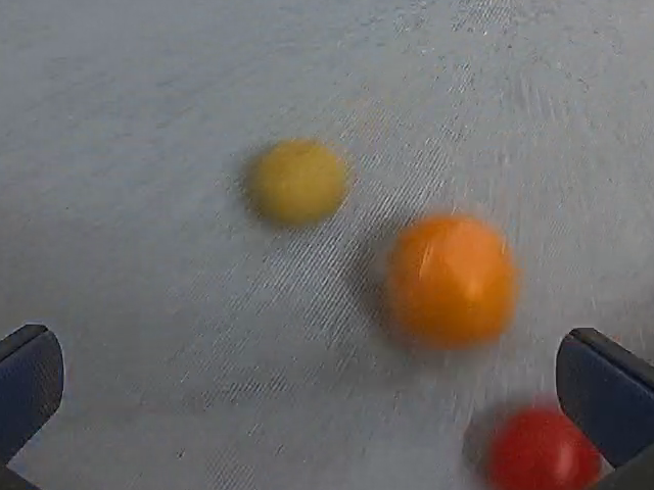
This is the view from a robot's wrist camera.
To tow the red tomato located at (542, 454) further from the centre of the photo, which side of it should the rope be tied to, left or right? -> right
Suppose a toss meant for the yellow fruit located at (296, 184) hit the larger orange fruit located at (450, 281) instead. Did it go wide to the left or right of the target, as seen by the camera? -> right
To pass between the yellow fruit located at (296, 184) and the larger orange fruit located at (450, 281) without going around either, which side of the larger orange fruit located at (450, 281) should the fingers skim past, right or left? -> left
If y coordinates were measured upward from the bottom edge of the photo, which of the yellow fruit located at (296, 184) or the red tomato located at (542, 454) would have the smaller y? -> the red tomato
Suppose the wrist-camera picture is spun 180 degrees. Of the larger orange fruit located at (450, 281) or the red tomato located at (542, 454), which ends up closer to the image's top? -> the red tomato
